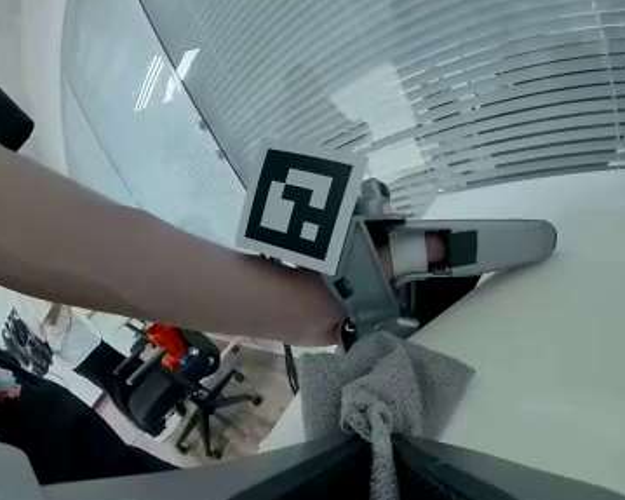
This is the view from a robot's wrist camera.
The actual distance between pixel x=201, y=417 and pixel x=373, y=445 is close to one thousand eight hundred twenty millimetres.
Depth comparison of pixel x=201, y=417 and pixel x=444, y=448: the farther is pixel x=201, y=417.
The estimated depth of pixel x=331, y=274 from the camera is one hundred thirty-nine millimetres.
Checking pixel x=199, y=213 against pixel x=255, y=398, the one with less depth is pixel x=199, y=213.
